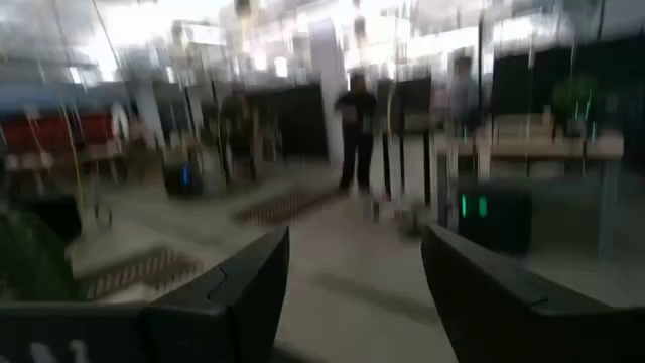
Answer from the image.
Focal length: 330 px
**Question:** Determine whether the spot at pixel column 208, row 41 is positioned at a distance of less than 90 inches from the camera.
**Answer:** no

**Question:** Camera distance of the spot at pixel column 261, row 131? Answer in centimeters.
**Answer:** 552.0 centimeters, roughly.

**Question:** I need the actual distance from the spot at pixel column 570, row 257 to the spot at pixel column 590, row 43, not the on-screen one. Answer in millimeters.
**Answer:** It's about 1931 millimeters.

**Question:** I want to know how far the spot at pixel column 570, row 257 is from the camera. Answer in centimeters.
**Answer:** Roughly 233.8 centimeters.

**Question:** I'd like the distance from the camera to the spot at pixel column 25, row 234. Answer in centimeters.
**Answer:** Approximately 41.3 centimeters.

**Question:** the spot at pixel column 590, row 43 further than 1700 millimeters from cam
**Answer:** yes

